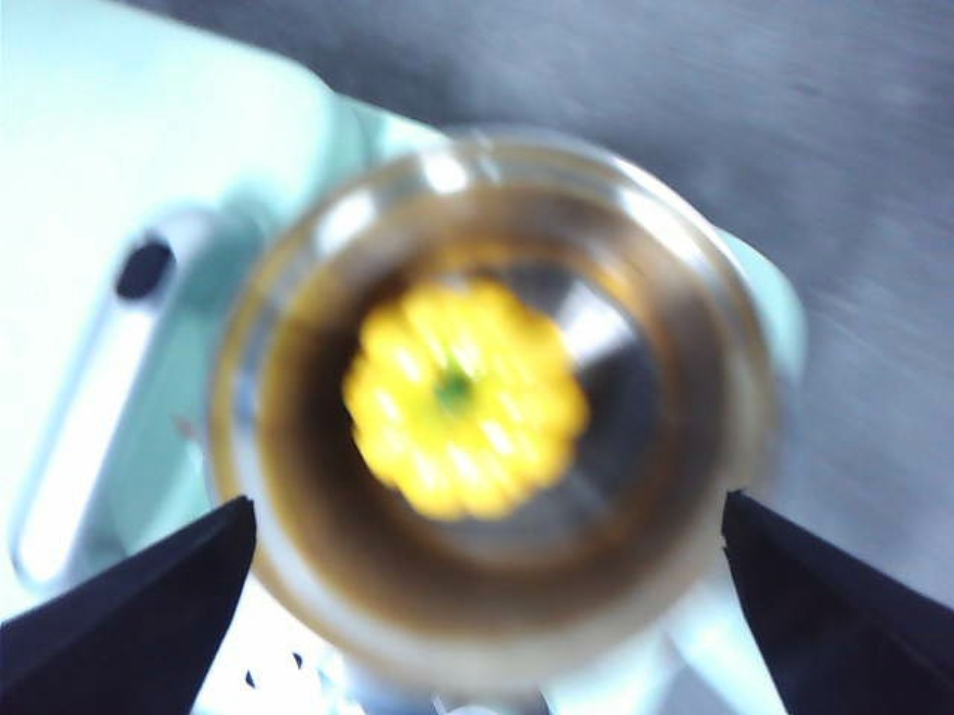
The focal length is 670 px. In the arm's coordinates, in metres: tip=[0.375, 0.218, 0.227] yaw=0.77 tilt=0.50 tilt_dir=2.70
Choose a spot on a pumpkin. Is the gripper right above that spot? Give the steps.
Pumpkin: pixel (464, 396)
Spot straight below the gripper: (540, 480)
Error right in the image ≈ -0.024 m
Error up in the image ≈ 0.025 m
Image right, in the arm's axes = (cos(yaw), sin(yaw)) = (cos(0.77), sin(0.77)) = (0.718, 0.696)
Image up, in the arm's axes = (-sin(yaw), cos(yaw)) = (-0.696, 0.718)
Move = error right · image right + error up · image up = -0.024 · (0.718, 0.696) + 0.025 · (-0.696, 0.718) = (-0.035, 0.001) m
New position = tip + move = (0.375, 0.218) + (-0.035, 0.001) = (0.340, 0.219) m
Distance to move = √((-0.035)² + 0.001²) = 0.035 m
Lined up (within 0.02 m)? 0.035 ≥ 0.02, so no
